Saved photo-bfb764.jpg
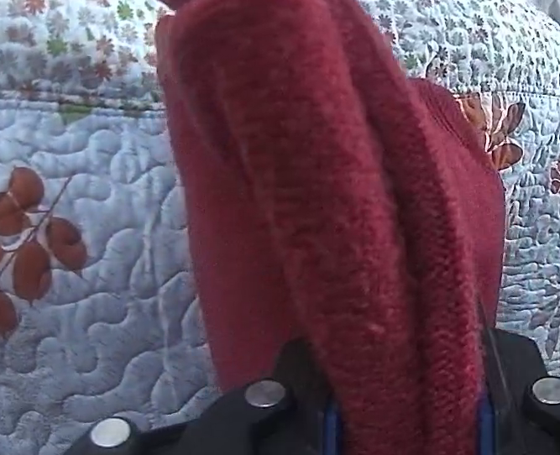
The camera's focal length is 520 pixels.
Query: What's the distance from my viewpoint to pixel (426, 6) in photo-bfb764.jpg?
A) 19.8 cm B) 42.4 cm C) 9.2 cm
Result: B
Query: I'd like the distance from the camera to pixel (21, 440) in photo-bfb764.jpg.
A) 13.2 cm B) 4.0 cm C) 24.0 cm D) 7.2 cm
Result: C
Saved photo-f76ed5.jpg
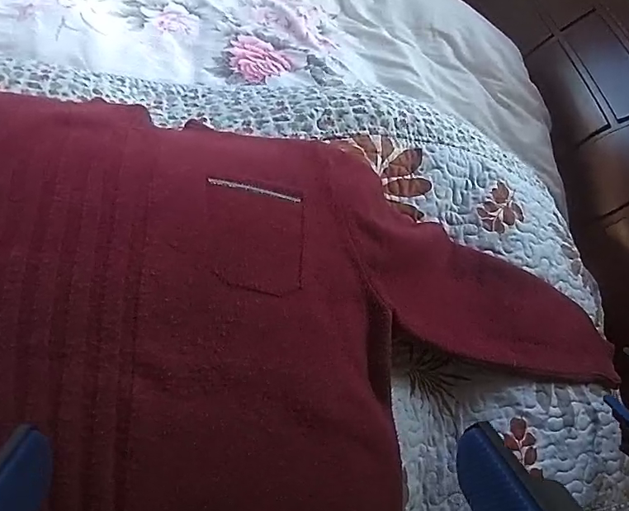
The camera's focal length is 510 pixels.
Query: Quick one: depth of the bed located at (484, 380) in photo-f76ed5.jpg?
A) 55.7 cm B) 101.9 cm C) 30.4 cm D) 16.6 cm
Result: A
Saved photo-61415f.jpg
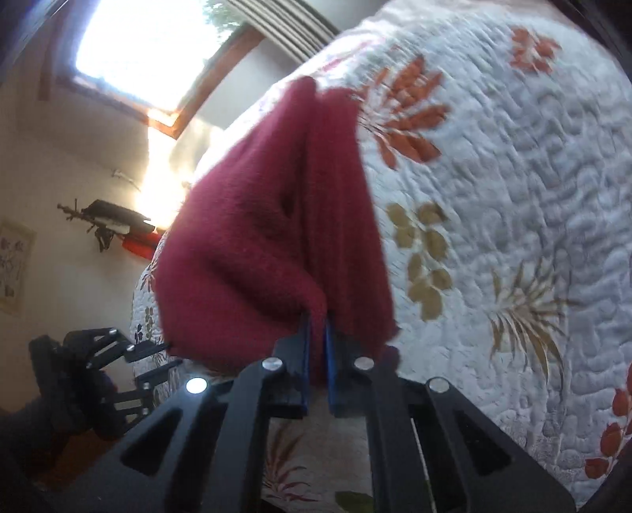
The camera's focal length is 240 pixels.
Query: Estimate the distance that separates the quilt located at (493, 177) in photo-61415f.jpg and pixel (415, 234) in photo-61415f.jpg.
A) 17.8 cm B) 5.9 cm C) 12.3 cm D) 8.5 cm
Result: D
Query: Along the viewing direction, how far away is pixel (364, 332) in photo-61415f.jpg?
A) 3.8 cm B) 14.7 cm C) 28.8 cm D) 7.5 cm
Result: B
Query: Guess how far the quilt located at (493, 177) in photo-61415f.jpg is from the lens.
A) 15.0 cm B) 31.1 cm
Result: A
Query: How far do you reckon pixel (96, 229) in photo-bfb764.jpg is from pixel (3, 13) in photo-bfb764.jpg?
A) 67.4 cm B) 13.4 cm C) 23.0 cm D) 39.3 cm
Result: B
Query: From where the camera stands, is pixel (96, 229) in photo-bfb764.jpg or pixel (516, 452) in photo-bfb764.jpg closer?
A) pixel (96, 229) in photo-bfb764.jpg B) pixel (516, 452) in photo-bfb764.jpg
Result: B
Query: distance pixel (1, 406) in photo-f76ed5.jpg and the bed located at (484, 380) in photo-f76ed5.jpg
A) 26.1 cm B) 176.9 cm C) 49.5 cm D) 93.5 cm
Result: C
